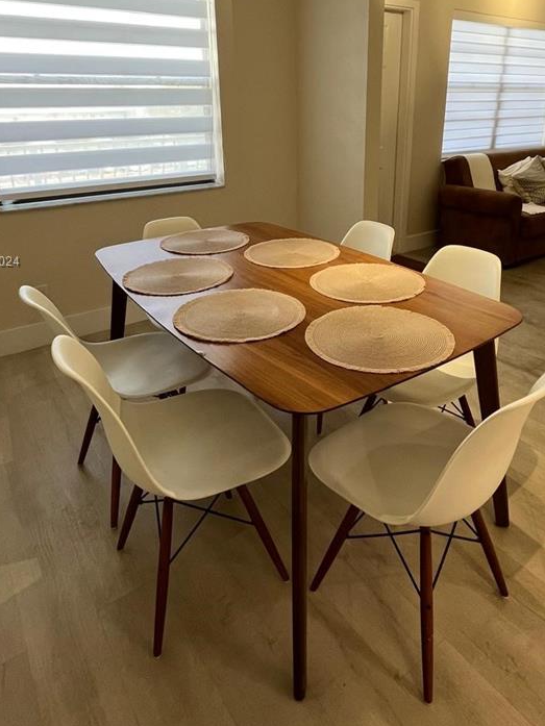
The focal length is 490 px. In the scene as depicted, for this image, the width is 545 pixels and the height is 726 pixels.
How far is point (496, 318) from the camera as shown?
1413 mm

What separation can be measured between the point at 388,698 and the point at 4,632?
103 centimetres

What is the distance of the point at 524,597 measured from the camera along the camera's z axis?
155 centimetres

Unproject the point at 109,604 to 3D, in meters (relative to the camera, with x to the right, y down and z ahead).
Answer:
(-0.46, 0.66, 1.62)

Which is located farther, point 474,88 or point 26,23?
point 474,88

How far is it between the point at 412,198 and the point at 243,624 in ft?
12.5

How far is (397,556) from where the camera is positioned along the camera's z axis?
67.4 inches

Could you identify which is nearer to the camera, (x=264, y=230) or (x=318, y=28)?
(x=264, y=230)

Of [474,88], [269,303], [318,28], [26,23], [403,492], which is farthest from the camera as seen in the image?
[474,88]

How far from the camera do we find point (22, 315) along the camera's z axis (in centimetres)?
289

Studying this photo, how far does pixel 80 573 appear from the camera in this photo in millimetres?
1711

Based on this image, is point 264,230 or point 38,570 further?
point 264,230

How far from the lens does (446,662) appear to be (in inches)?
55.9

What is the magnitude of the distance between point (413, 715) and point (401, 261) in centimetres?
323

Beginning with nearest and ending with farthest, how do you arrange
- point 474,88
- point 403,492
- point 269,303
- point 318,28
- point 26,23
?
1. point 403,492
2. point 269,303
3. point 26,23
4. point 318,28
5. point 474,88

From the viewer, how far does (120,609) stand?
160 cm

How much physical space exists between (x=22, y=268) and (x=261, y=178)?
167cm

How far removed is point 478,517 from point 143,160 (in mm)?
2664

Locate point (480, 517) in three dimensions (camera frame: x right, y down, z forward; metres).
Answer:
(0.58, 0.40, 1.42)

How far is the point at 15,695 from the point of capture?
1.43 metres

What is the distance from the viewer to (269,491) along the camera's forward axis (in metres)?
1.99

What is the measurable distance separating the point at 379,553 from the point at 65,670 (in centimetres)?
92

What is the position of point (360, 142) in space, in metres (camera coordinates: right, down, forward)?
(0.56, -1.43, 2.87)
